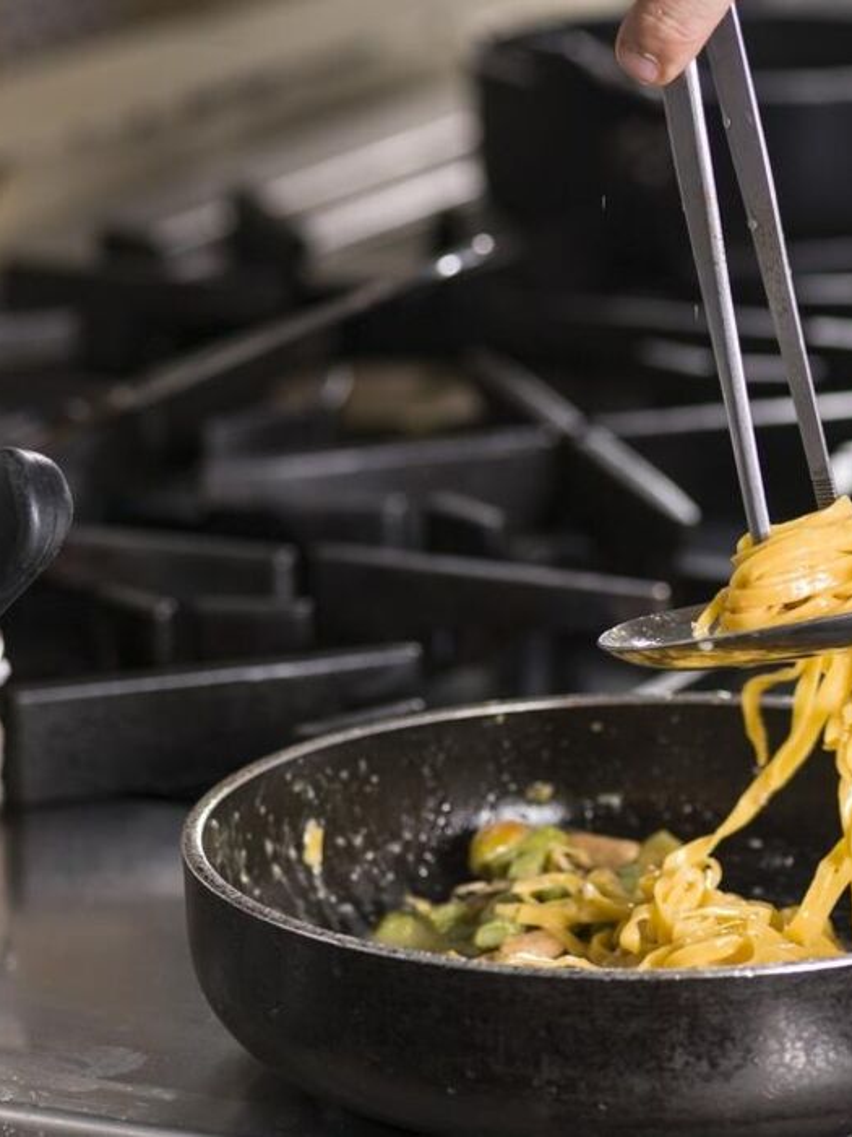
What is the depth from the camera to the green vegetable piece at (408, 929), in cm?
130.0
